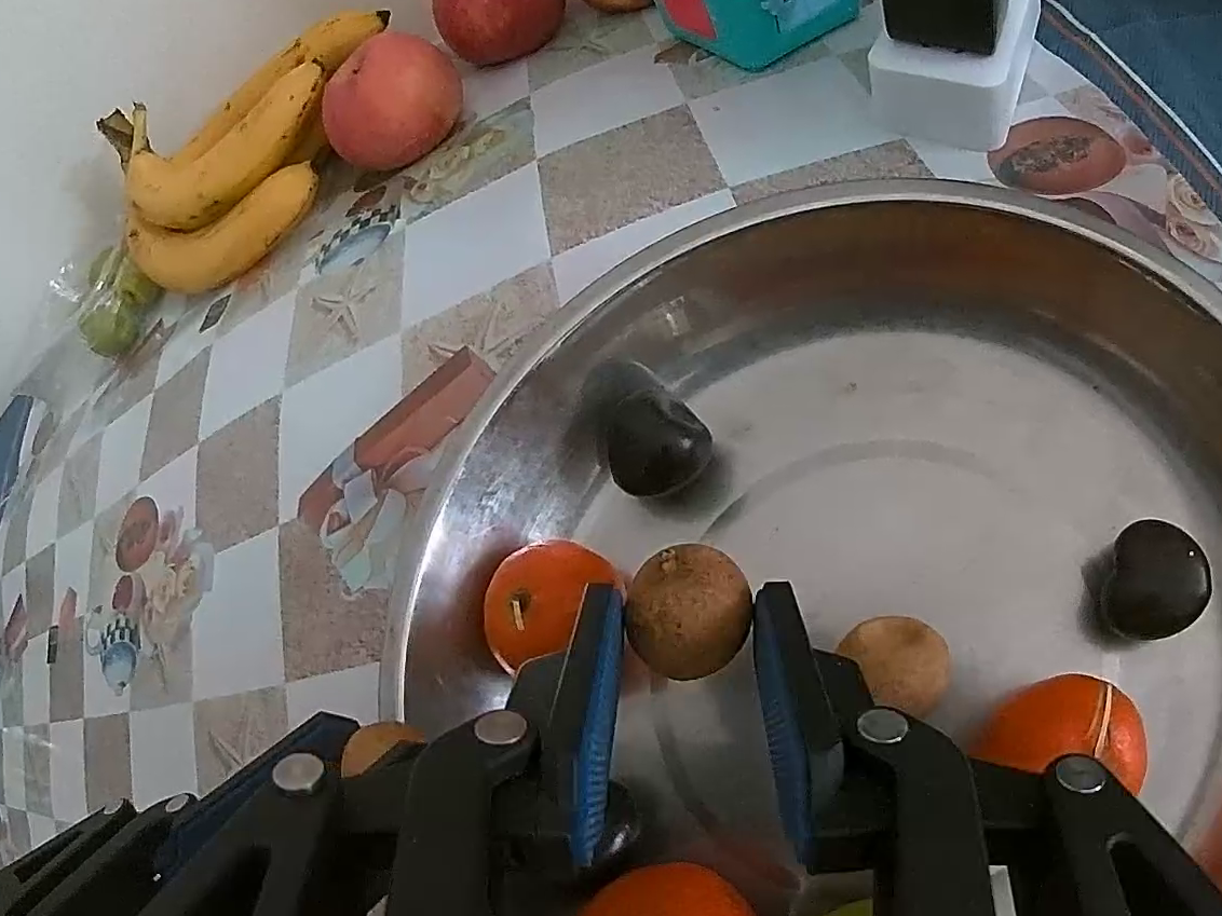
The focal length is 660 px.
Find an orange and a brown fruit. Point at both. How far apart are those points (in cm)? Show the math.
Orange: pixel (541, 604), depth ≈ 14.5 cm
Brown fruit: pixel (690, 612), depth ≈ 11.7 cm
Offset in the image plane ≈ 3.4 cm
Depth offset = 14.5 − 11.7 = 2.8 cm
Total distance = √(offset in the image plane² + depth offset²) = √(3.4² + 2.8²) = 4.4 cm
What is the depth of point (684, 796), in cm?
14.4
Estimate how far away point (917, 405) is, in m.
0.17
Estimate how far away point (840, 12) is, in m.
0.24
